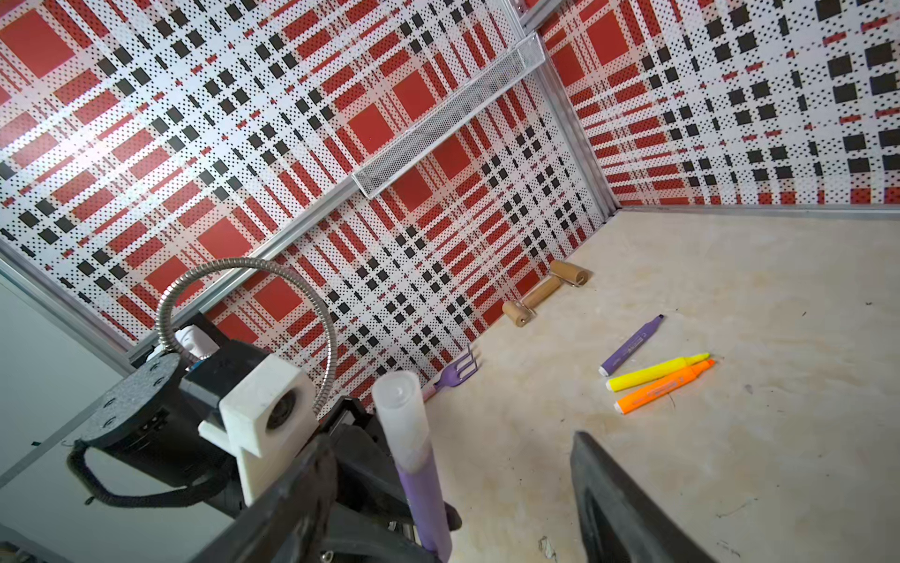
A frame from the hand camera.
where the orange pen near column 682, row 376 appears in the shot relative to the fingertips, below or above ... above
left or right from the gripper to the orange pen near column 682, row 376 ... right
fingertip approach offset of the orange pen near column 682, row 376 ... 0.228 m
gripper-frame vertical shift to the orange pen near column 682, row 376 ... down: 0.180 m
